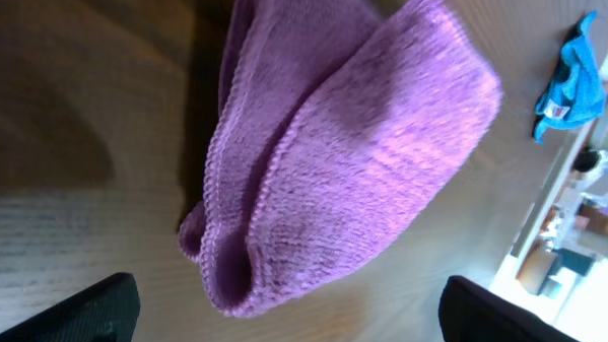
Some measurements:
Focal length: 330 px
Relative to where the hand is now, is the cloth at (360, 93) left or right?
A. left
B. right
B. right
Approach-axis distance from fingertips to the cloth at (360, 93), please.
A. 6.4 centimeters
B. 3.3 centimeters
B. 3.3 centimeters
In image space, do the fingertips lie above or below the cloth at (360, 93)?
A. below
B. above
A. below
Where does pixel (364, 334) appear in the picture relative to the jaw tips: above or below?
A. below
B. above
A. below
